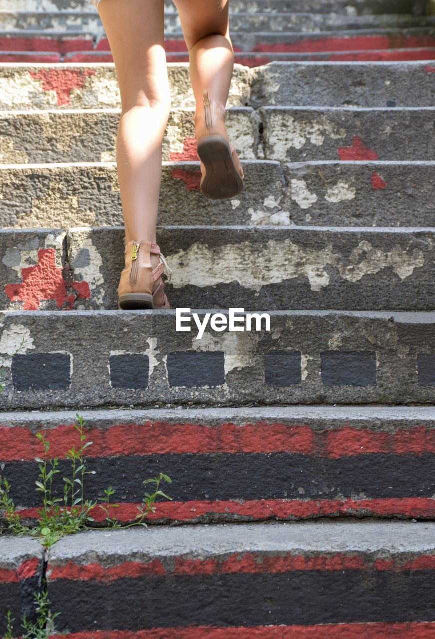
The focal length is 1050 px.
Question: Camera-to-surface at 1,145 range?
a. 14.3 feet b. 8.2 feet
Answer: b

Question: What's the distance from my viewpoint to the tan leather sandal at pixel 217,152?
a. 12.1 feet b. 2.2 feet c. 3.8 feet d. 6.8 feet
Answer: d

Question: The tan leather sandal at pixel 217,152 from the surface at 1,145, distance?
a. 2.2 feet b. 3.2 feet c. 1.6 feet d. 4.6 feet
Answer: a

